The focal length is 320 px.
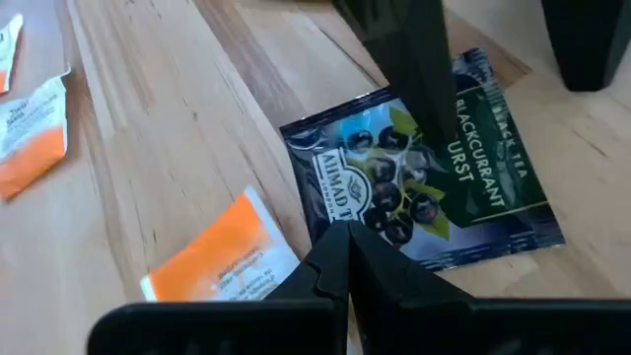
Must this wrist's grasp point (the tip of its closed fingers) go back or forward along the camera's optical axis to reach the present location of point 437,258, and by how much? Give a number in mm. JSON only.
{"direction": "back", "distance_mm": 20}

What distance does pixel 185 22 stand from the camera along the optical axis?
0.504ft

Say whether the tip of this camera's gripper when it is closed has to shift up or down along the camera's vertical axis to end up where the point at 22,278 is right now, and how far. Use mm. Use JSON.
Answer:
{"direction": "down", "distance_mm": 25}

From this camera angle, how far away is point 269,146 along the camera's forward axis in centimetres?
11.8

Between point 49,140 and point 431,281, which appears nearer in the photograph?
point 431,281

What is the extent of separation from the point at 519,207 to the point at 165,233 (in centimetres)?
11.8

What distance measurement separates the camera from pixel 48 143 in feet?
0.514

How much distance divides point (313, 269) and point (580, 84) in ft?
0.300

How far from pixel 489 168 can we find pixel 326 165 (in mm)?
49

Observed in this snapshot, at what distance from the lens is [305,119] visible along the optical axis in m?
0.115

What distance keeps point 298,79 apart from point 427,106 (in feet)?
0.181

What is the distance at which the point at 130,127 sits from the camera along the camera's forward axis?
0.143 m

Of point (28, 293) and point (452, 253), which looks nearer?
point (452, 253)

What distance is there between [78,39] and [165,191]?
0.403 ft

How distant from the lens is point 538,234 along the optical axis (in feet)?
0.274

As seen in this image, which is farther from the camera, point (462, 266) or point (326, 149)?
point (326, 149)

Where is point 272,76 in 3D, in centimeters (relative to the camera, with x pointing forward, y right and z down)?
(12.7, -2.0, -4.0)

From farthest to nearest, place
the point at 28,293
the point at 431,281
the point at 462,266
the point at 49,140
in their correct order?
the point at 49,140 → the point at 28,293 → the point at 462,266 → the point at 431,281

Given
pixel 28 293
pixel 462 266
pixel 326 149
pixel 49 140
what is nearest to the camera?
pixel 462 266

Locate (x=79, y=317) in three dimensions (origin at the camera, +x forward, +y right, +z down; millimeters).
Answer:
(121, -93, 53)

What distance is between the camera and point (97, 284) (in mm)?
123

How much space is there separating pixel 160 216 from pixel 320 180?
6.6cm

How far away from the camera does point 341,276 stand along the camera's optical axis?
0.067 meters

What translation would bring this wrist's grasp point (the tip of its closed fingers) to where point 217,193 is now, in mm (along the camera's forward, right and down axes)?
(9, -49, -13)

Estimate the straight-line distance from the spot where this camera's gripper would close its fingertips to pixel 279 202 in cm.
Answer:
2.7

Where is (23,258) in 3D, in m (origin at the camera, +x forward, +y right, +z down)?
(0.139, -0.131, 0.036)

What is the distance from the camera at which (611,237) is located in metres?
0.079
